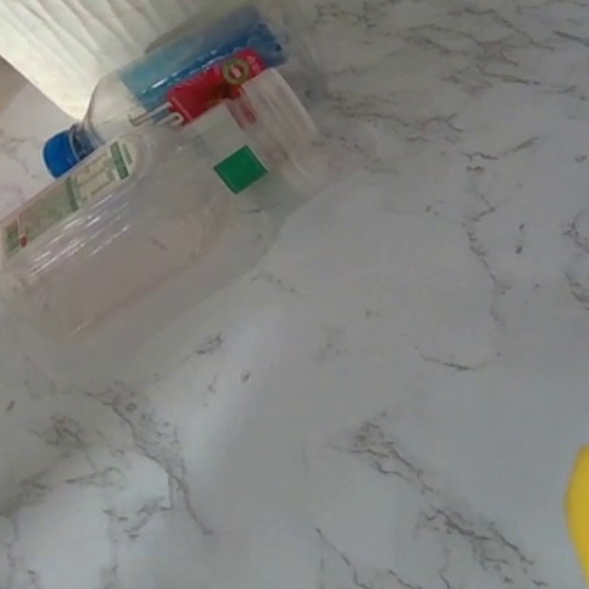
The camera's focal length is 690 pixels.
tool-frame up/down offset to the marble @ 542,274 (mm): 48 down
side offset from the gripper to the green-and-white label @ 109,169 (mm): 55 left
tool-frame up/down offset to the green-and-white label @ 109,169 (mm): 42 down
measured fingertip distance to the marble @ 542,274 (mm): 184
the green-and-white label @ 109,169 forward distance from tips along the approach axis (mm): 222
